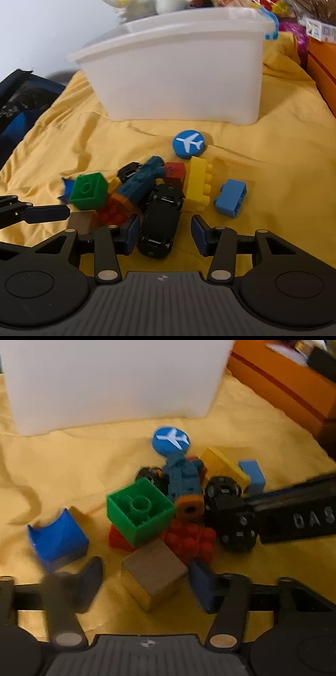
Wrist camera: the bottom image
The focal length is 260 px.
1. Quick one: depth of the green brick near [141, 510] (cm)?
16
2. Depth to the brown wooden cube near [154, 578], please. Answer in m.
0.14
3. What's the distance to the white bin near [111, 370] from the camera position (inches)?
9
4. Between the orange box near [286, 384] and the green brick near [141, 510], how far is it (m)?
0.35
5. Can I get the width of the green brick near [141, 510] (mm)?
35
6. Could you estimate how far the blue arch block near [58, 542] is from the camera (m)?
0.16
